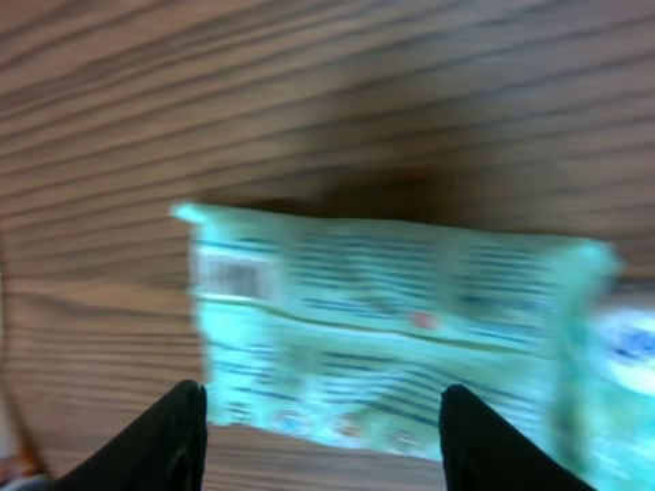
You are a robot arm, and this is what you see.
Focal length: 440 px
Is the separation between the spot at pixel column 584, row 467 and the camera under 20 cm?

yes

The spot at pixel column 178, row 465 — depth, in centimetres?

7.3 cm

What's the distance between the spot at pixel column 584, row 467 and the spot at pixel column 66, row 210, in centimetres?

19.6 cm

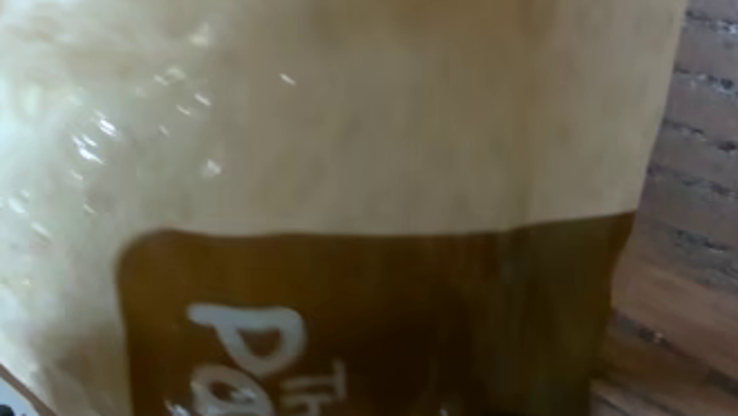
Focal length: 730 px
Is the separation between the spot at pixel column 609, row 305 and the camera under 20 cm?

yes

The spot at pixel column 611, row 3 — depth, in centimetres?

10.3 cm

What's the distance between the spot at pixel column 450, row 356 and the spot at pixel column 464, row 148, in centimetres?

3.1 cm

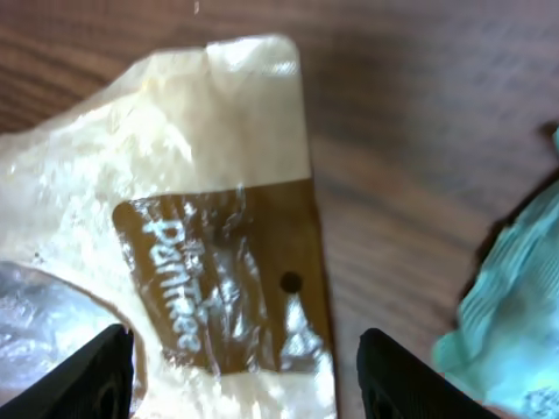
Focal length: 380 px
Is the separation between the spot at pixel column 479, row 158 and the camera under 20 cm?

yes

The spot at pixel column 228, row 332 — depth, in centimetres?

13.6 cm

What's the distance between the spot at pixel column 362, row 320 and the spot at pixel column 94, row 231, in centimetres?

10.1 cm

